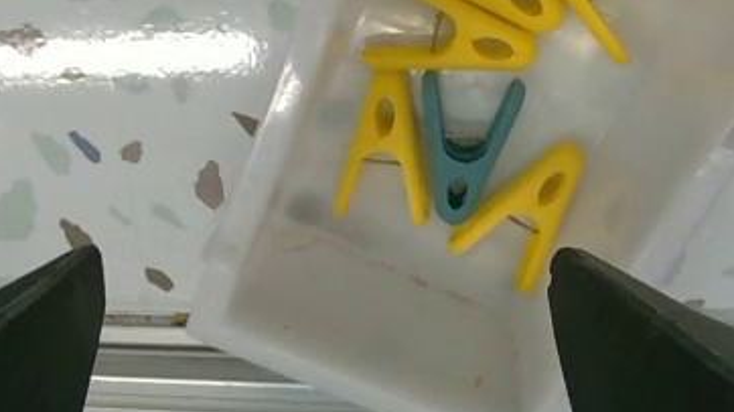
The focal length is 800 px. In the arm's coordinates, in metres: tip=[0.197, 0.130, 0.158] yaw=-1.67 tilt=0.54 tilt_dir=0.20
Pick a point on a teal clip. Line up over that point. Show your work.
Teal clip: pixel (459, 165)
Where the gripper would land: (398, 85)
Gap right in the picture ~ 0.022 m
Gap up in the picture ~ -0.027 m
Picture right, in the arm's axes = (cos(yaw), sin(yaw)) = (cos(-1.67), sin(-1.67)) = (-0.099, -0.995)
Picture up, in the arm's axes = (-sin(yaw), cos(yaw)) = (0.995, -0.099)
Move = gap right * picture right + gap up * picture up = 0.022 * (-0.099, -0.995) + (-0.027) * (0.995, -0.099) = (-0.029, -0.019) m
Target = tip + move = (0.197, 0.130) + (-0.029, -0.019) = (0.168, 0.111) m
Length of the move = sqrt((-0.029)**2 + (-0.019)**2) = 0.035 m
Lined up to begin with (within 0.02 m)? 0.035 >= 0.02, so no
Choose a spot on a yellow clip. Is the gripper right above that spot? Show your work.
Yellow clip: pixel (544, 189)
Where the gripper would land: (398, 85)
Gap right in the picture ~ 0.053 m
Gap up in the picture ~ -0.037 m
Picture right, in the arm's axes = (cos(yaw), sin(yaw)) = (cos(-1.67), sin(-1.67)) = (-0.099, -0.995)
Picture up, in the arm's axes = (-sin(yaw), cos(yaw)) = (0.995, -0.099)
Move = gap right * picture right + gap up * picture up = 0.053 * (-0.099, -0.995) + (-0.037) * (0.995, -0.099) = (-0.042, -0.049) m
Target = tip + move = (0.197, 0.130) + (-0.042, -0.049) = (0.155, 0.081) m
Length of the move = sqrt((-0.042)**2 + (-0.049)**2) = 0.065 m
Lined up (within 0.02 m)? 0.065 >= 0.02, so no
